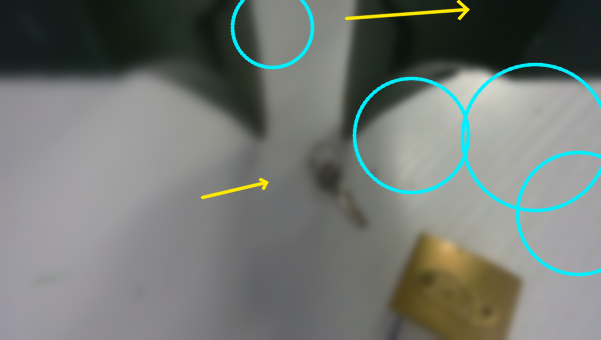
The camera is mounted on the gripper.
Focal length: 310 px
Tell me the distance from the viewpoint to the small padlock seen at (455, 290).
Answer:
Approximately 10.4 centimeters.
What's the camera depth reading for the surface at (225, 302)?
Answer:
Maybe 12.5 centimeters.
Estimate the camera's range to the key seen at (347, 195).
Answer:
Depth: 13.8 centimeters.
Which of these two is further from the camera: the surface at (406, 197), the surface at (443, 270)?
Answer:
The surface at (406, 197) is further away.
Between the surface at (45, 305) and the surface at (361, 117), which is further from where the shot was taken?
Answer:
That would be the surface at (45, 305).
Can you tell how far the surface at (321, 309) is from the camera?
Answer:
11.9 centimeters.
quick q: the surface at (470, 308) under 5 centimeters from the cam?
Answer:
no
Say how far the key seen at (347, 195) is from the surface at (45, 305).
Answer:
Close to 14.4 centimeters.
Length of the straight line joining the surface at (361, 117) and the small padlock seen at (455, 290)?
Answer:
Roughly 6.8 centimeters in a straight line.
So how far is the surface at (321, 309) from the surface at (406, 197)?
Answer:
Approximately 5.9 centimeters.
